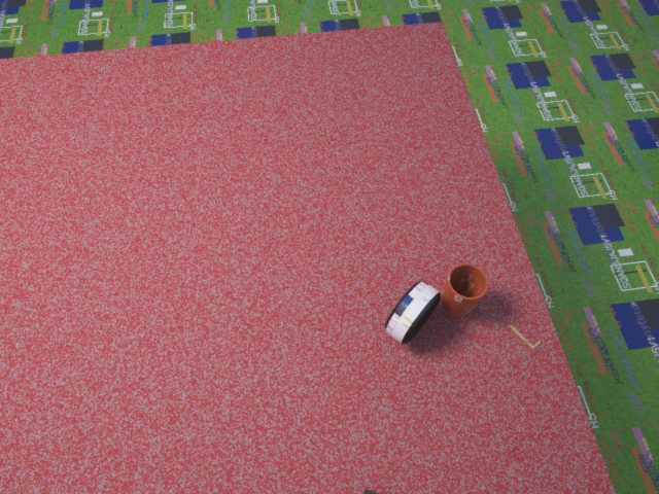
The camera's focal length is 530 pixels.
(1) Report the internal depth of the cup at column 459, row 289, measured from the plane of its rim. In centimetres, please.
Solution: 6.8 cm
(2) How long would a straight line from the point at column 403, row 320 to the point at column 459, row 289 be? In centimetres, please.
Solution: 13.5 cm
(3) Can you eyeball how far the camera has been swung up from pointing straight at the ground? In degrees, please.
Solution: 30°
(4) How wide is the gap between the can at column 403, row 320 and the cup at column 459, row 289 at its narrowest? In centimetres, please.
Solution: 0.8 cm
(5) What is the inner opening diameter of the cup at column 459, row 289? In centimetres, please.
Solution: 4.7 cm
